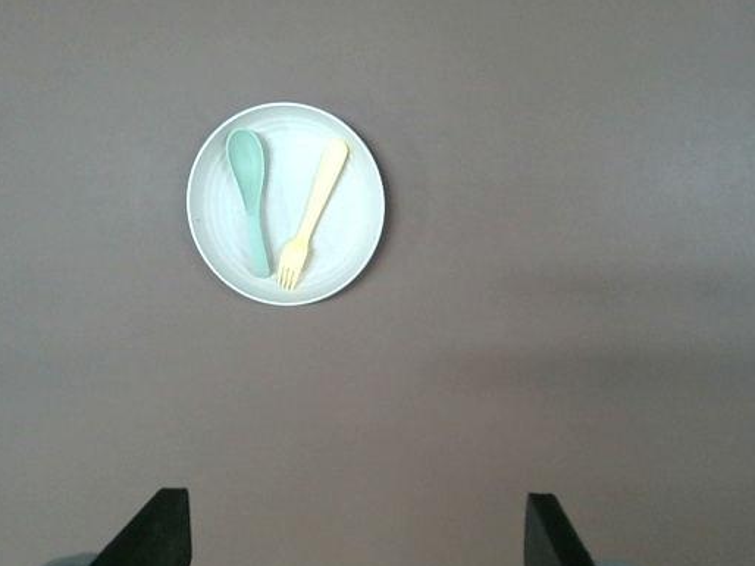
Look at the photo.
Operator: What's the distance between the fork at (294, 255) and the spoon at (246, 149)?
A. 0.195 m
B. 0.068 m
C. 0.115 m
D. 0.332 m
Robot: C
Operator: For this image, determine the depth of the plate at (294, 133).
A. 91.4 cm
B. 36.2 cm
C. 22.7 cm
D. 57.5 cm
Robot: D
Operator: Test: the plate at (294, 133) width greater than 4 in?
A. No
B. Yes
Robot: B
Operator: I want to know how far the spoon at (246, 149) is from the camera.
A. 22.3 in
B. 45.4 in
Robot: A
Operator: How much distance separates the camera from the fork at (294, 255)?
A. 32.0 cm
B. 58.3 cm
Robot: B
